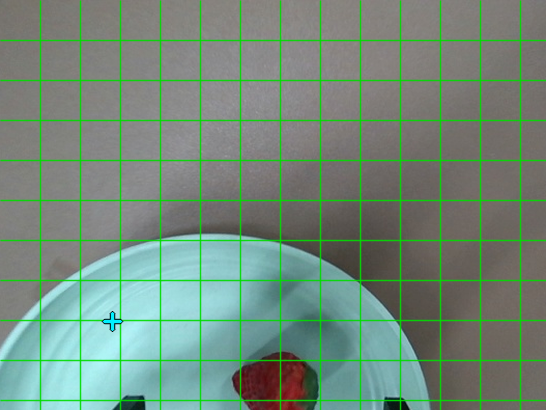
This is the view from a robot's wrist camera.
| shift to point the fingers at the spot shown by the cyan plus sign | 6.9 cm to the left / 3.1 cm up |
